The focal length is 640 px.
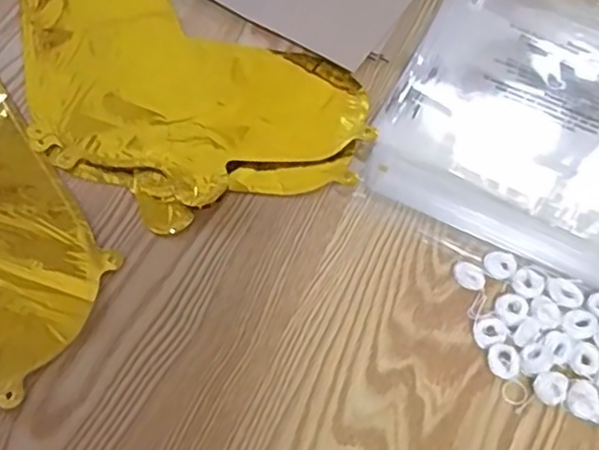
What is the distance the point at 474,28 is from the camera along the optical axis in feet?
1.844

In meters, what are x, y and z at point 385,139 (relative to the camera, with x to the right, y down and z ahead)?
(0.064, -0.068, 0.501)

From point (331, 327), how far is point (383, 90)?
214mm

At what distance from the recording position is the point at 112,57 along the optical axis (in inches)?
20.56

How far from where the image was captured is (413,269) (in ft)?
1.532

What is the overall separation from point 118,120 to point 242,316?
18.6 cm

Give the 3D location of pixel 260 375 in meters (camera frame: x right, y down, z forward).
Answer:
(-0.027, 0.094, 0.419)

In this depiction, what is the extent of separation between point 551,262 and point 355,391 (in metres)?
0.167

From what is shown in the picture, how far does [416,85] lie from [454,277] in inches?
6.28

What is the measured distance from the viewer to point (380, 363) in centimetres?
43.3

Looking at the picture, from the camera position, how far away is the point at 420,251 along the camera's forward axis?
475mm

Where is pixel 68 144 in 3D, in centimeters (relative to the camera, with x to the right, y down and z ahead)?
(-18.1, -6.3, 47.7)

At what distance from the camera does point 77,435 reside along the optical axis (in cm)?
38.7

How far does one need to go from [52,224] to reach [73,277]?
0.046 metres

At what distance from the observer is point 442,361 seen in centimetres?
43.8

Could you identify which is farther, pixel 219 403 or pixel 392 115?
pixel 392 115

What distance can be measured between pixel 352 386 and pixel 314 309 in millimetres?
54

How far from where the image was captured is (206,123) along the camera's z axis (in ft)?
1.630

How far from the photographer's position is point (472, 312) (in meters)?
0.456
